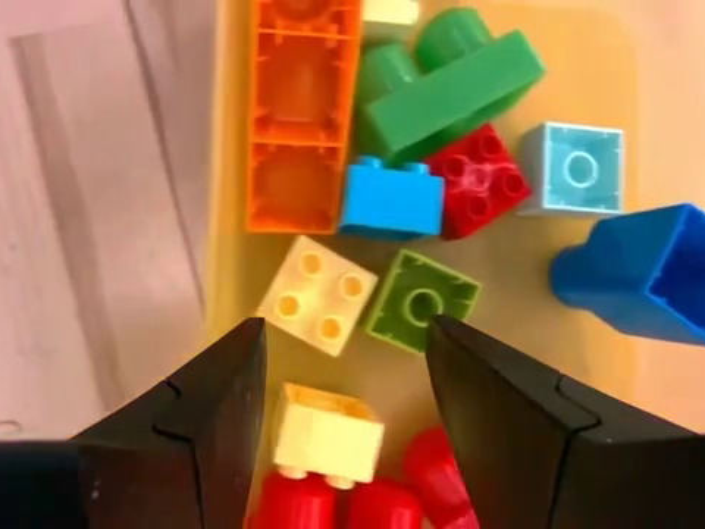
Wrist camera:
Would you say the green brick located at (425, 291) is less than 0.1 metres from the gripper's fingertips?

Yes.

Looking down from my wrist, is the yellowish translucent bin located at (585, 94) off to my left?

No.

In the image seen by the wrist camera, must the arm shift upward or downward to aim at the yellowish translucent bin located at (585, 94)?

up

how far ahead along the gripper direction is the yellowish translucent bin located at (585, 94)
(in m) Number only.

0.120

